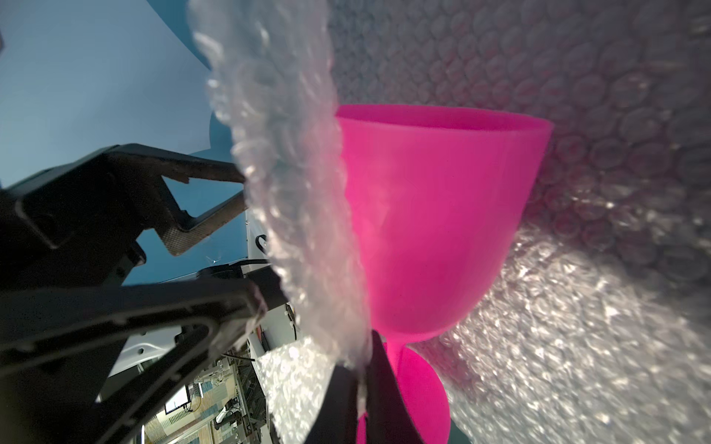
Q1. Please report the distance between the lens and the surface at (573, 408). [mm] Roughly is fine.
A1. 110 mm

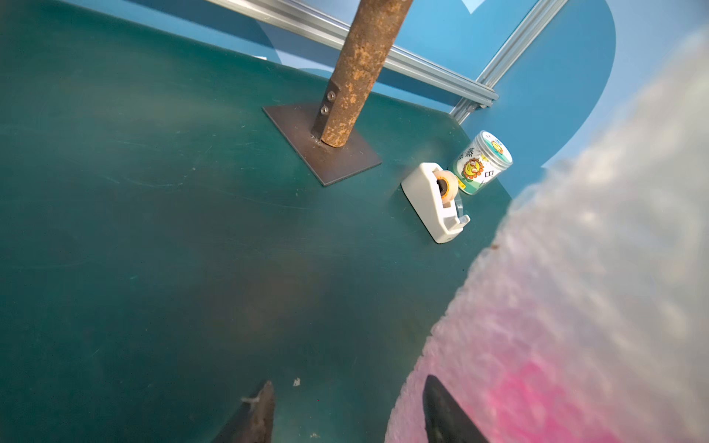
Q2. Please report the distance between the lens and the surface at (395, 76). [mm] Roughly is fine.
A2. 534 mm

